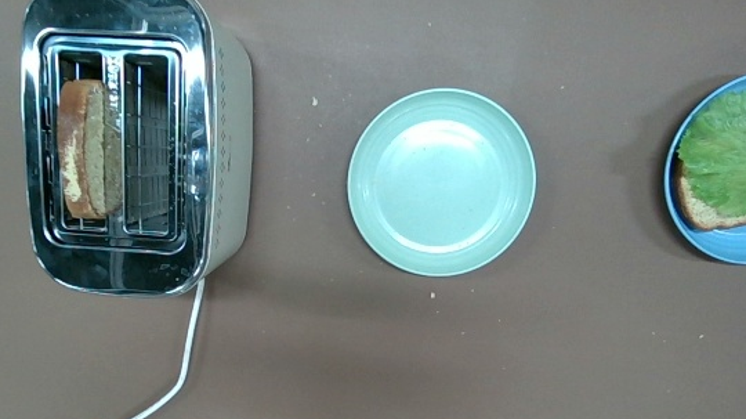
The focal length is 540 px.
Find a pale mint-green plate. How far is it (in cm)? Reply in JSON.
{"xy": [441, 173], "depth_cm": 58.2}
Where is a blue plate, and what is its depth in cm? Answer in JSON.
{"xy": [732, 245], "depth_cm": 57.5}
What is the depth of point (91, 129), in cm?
38.8
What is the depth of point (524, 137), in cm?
55.1
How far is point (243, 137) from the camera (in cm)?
53.2
